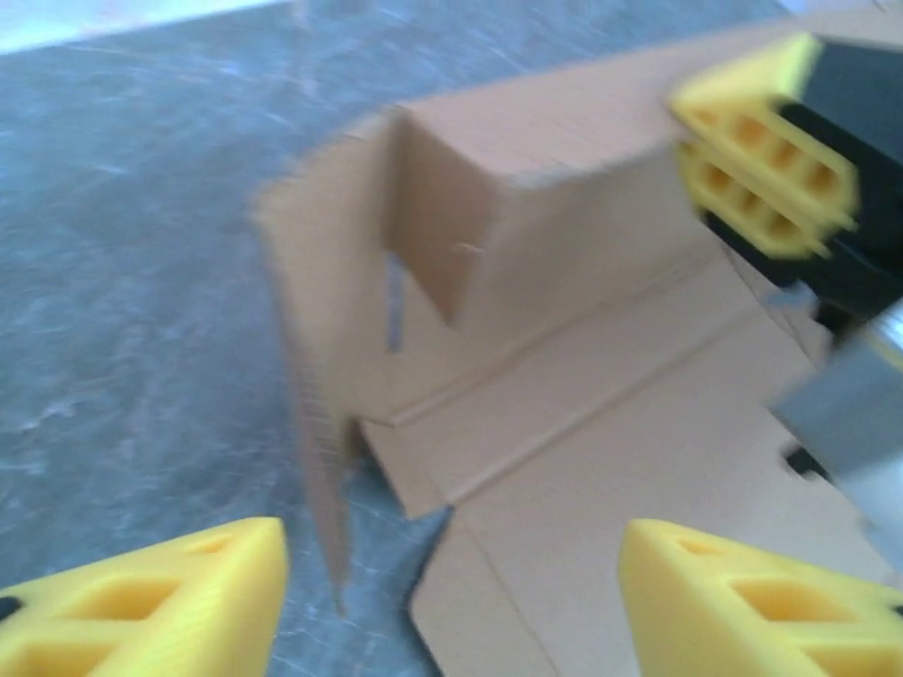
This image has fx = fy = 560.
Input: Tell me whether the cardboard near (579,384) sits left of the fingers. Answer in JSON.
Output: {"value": false}
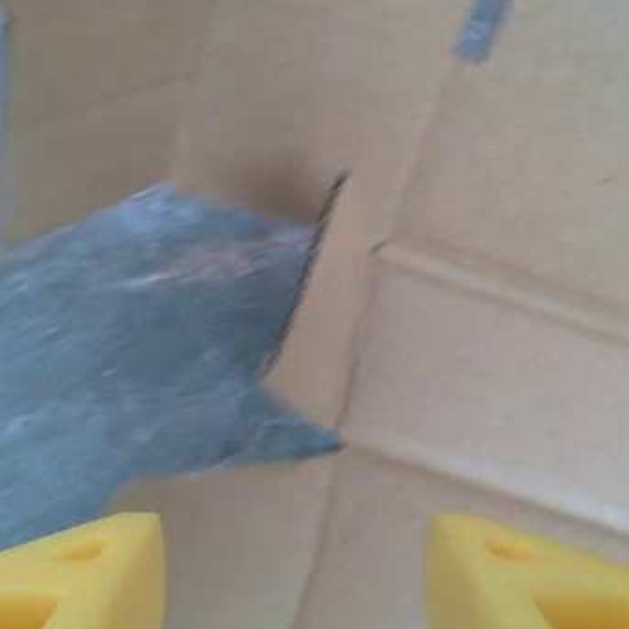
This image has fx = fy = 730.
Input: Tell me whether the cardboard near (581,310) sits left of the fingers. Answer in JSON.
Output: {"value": false}
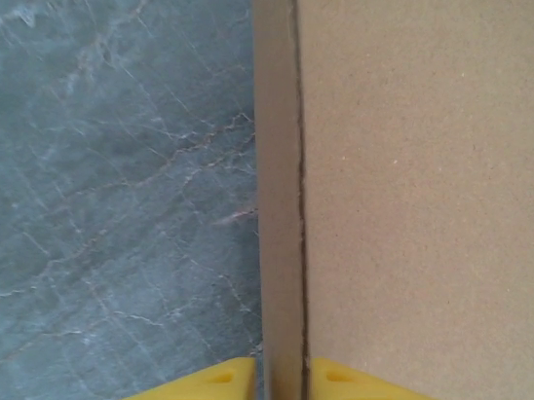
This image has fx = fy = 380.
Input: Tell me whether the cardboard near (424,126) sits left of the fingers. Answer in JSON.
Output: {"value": false}
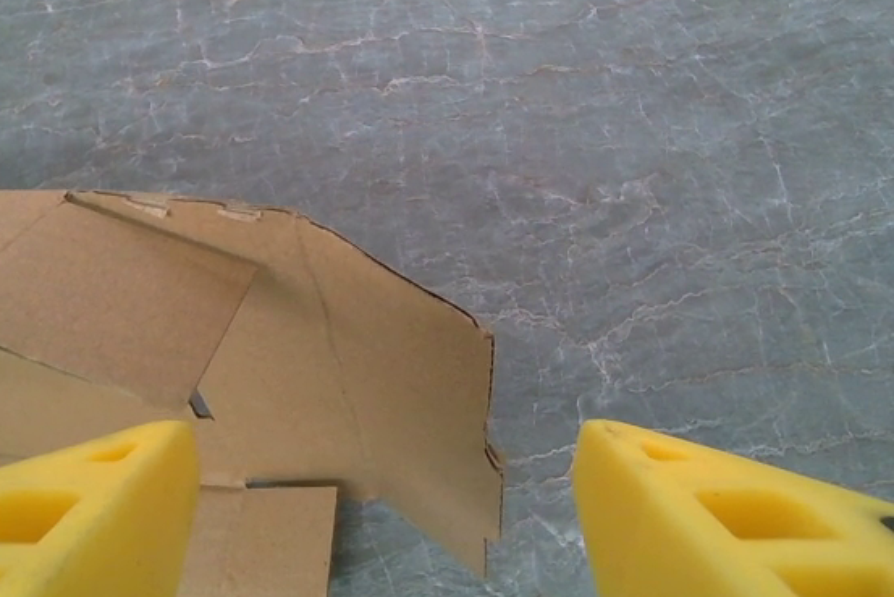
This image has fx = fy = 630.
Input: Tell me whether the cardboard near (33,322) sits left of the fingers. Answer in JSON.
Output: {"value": true}
